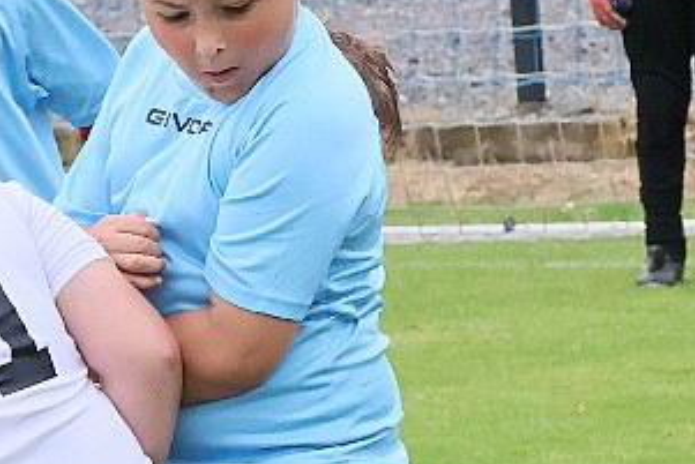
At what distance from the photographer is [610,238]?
1713 centimetres

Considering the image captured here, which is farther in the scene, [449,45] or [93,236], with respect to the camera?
[449,45]

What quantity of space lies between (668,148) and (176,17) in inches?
384

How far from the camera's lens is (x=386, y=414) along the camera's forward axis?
18.7ft

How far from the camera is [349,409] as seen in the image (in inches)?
221

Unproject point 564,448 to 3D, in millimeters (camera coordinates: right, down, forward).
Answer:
(440, 441, 11233)

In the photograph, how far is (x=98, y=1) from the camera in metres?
21.2

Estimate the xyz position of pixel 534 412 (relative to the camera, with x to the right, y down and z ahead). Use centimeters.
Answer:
(40, 39, 1198)

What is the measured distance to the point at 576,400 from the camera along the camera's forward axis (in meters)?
12.2

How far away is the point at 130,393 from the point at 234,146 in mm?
286

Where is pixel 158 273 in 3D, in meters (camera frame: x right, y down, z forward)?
(-0.19, 0.04, 5.57)

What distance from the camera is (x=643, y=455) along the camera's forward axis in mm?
11068

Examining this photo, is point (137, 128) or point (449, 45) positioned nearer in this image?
point (137, 128)

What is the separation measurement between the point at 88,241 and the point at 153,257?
0.32 feet

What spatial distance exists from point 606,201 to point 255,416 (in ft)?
42.8

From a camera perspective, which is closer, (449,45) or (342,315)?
(342,315)

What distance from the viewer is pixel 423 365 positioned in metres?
13.2

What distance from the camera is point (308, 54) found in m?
5.54

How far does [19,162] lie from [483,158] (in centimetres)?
1036

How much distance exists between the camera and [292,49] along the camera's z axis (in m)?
5.54

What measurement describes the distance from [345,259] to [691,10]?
9.41 metres
